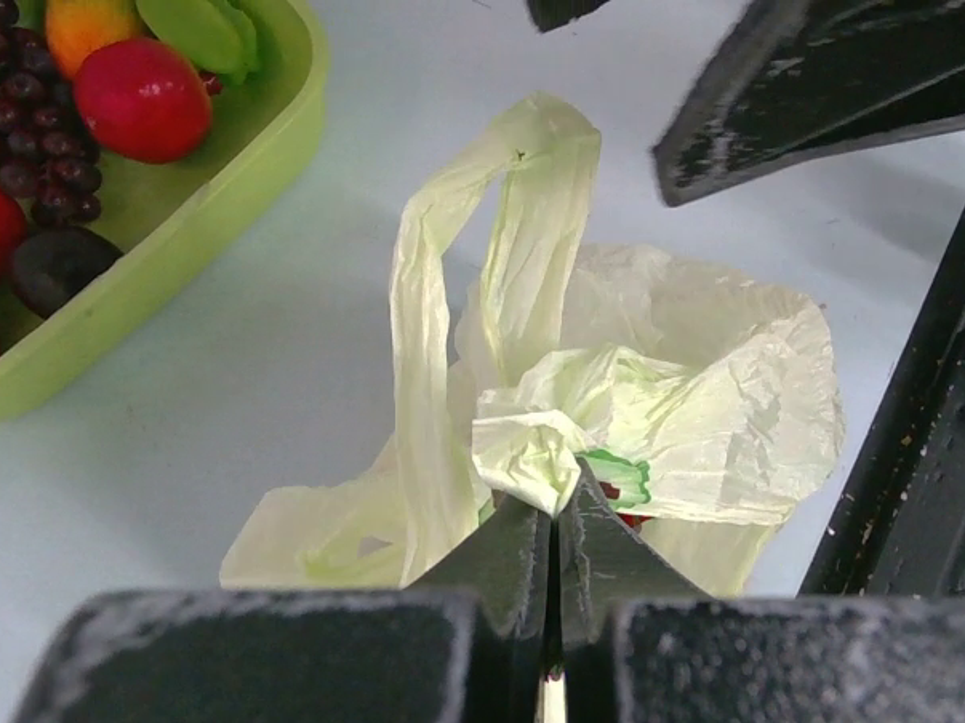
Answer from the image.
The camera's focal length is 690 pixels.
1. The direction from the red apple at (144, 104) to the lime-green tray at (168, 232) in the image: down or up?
Down
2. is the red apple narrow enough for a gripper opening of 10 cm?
Yes
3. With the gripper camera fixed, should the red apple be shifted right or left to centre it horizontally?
Right
